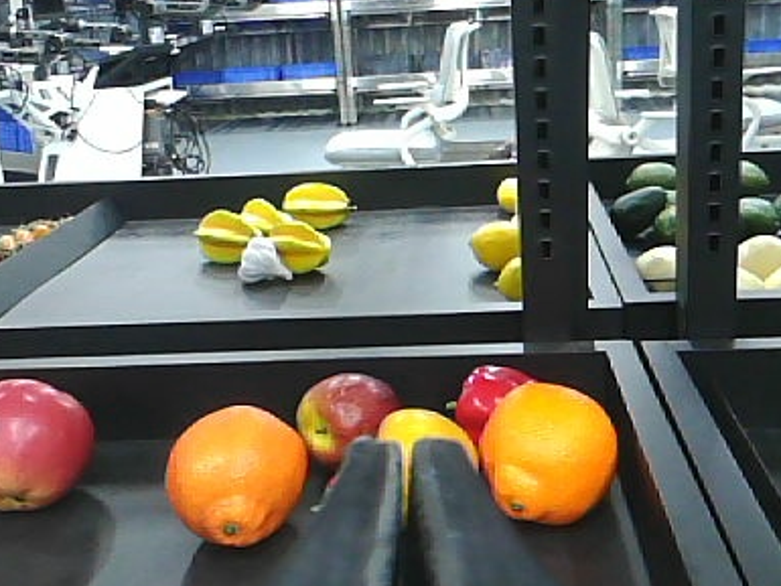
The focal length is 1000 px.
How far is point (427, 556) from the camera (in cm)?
9.4
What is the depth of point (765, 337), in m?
0.90
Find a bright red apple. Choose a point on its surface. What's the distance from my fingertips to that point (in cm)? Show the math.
Where the fingertips would meet: pixel (411, 513), depth: about 12.0 cm
Bright red apple: pixel (27, 436), depth: about 71.5 cm
Ahead = object depth - fingertip depth = 71.5 - 12.0 = 59.5 cm
Right of the fingertips: about -27.2 cm
Down from the fingertips: about 9.4 cm
Total distance = sqrt(ahead^2 + right^2 + down^2) = sqrt(59.5^2 + (-27.2)^2 + 9.4^2) = 66.1 cm
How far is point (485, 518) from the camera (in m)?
0.10
